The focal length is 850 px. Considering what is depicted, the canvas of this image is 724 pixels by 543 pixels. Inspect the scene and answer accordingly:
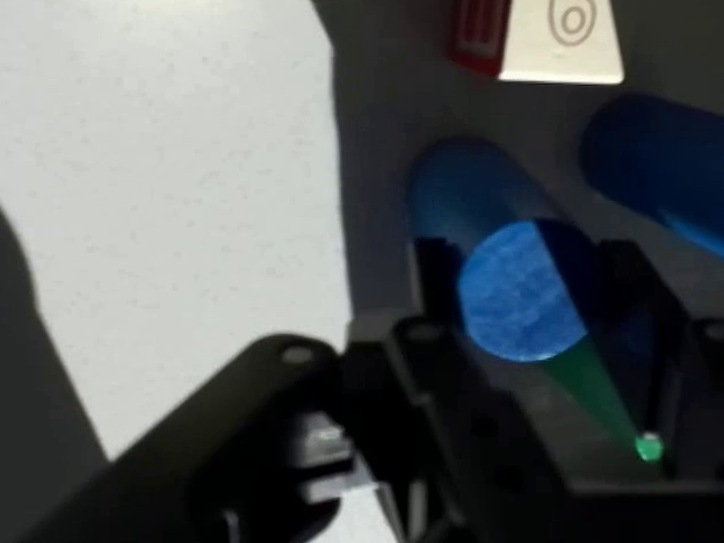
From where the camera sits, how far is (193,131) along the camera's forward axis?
0.190 meters

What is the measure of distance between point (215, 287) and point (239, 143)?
1.41 inches

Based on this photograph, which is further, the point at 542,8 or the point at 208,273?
the point at 208,273

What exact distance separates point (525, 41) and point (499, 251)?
0.046 metres

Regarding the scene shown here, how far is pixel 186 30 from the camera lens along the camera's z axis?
181mm

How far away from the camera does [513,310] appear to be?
162 mm

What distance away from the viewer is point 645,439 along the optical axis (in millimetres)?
145

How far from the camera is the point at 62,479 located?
0.212 meters

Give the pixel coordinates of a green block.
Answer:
(592, 383)

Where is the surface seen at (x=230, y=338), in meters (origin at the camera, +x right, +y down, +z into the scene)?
(-0.032, 0.016, 0.212)

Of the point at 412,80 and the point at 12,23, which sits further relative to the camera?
the point at 412,80

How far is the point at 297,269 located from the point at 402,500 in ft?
0.318

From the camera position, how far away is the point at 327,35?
0.626 ft

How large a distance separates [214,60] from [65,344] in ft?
0.243

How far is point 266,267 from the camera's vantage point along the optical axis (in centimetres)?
20.7

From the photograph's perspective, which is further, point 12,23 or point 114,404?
point 114,404

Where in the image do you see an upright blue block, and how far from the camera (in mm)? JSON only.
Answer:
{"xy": [516, 308], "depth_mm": 162}

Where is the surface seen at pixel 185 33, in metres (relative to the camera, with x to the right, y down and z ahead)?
(-0.038, -0.052, 0.181)

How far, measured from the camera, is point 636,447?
0.603 feet
